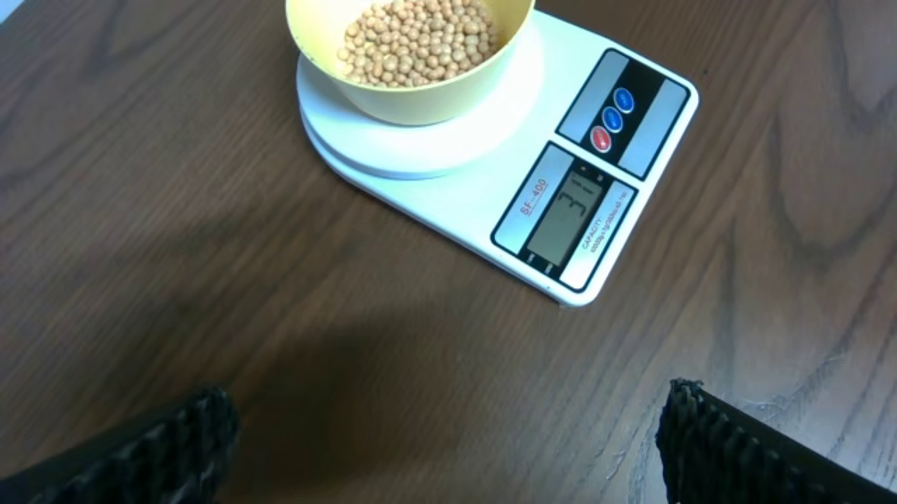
Are you pointing at the scale at pixel <419, 153> closely enough that the miss is under 10 millimetres?
1: No
2: Yes
1: No

What is the forward (approach-axis) distance from the jaw tips to the scale at pixel <419, 153>?
1: 169 millimetres
2: 96 millimetres
1: 169 millimetres

